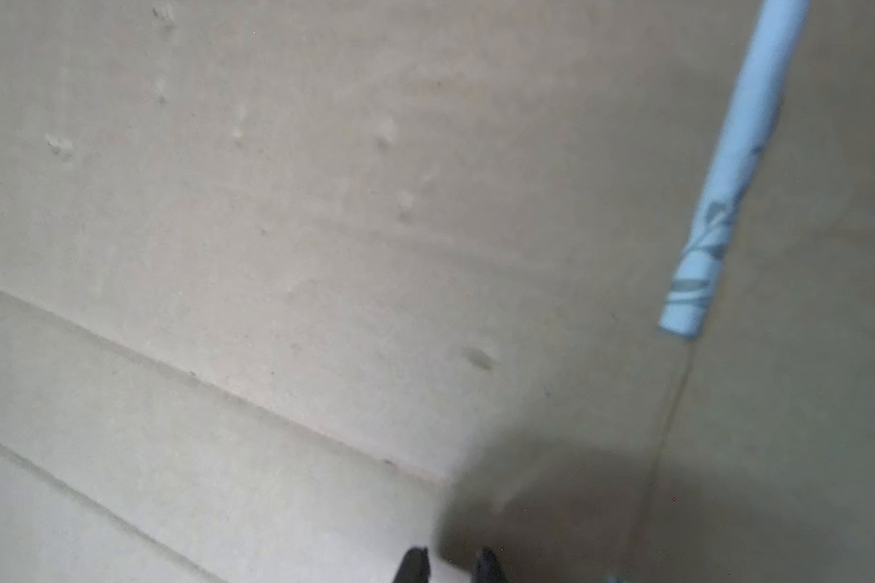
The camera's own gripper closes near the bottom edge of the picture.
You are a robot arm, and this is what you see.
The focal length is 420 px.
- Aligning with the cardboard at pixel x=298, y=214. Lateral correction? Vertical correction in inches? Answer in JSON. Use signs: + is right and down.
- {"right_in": -1.5, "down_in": -2.5}
